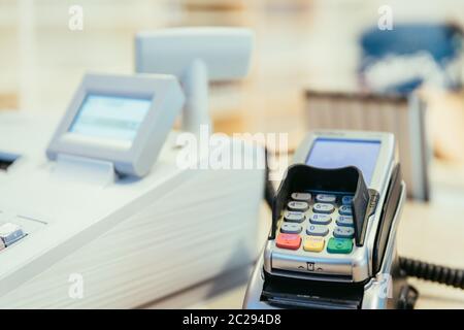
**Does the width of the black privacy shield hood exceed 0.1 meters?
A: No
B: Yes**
A: No

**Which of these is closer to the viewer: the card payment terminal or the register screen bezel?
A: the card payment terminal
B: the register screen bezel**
A: the card payment terminal

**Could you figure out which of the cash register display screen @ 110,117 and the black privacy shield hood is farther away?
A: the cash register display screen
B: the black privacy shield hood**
A: the cash register display screen

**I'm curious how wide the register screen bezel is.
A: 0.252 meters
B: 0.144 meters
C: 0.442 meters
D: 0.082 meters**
B: 0.144 meters

